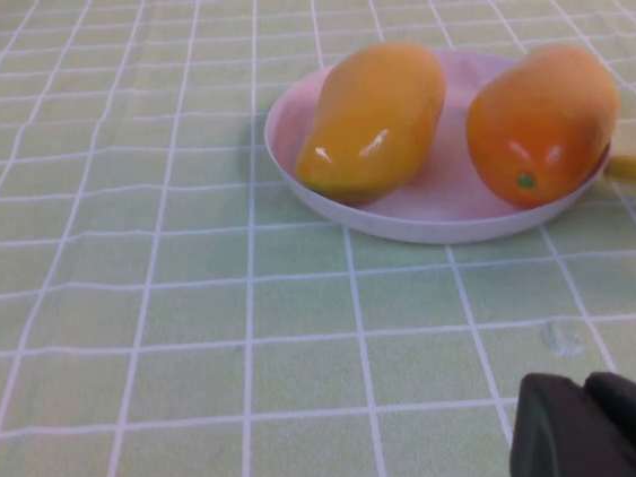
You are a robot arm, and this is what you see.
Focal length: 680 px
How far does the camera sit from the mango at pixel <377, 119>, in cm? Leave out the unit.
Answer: 32.9
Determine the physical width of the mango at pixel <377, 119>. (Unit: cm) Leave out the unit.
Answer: 6.2
